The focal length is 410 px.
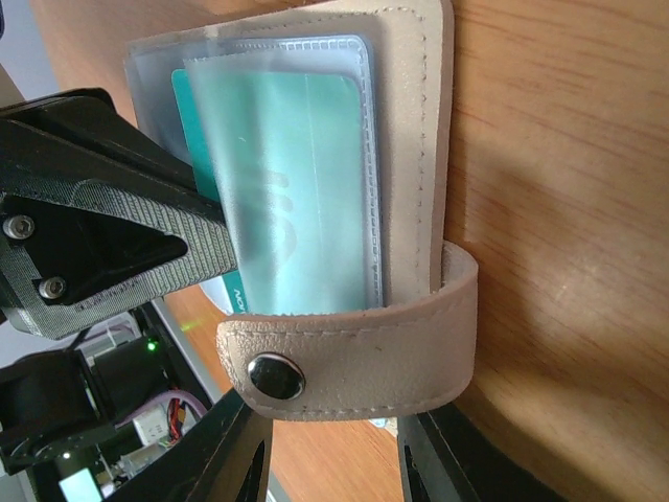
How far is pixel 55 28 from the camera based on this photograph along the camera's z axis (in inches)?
12.77

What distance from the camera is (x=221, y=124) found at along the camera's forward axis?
98 mm

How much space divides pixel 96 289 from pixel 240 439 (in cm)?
8.0

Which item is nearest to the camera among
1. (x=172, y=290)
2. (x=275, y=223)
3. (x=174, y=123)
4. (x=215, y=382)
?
(x=275, y=223)

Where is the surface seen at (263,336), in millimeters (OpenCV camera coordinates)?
(-11, 14, 66)

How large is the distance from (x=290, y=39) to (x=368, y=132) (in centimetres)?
2.5

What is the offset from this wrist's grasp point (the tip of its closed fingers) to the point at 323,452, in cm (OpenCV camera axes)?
(-0.4, 5.4, 8.0)

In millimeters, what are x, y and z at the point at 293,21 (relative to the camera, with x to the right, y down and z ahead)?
(-8, -45, 82)

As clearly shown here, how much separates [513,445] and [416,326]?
39 mm

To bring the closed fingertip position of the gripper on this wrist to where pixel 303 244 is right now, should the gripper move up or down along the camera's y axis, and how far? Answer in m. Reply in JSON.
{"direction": "up", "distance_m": 0.035}

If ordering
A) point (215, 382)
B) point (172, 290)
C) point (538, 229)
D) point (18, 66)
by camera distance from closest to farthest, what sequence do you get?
point (538, 229) → point (172, 290) → point (215, 382) → point (18, 66)

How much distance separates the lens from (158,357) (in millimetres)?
392

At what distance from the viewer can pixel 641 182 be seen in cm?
4.8

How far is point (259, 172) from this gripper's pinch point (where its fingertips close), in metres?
0.054

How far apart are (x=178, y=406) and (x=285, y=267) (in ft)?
1.166

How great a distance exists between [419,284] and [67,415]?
0.367 m

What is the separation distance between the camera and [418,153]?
0.069 m

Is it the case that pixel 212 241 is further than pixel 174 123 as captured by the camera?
No

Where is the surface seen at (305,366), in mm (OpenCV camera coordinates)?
(-4, 19, 67)

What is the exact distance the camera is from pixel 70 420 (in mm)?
331

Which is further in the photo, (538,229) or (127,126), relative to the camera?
(127,126)

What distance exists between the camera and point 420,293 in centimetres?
7.8

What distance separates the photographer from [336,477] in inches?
6.89

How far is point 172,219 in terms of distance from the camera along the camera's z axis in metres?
0.108

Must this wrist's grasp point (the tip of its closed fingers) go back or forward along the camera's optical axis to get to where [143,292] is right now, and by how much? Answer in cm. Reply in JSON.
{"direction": "forward", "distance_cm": 2.5}

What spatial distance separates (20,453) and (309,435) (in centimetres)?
27.9

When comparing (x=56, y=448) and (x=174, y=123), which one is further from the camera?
(x=56, y=448)
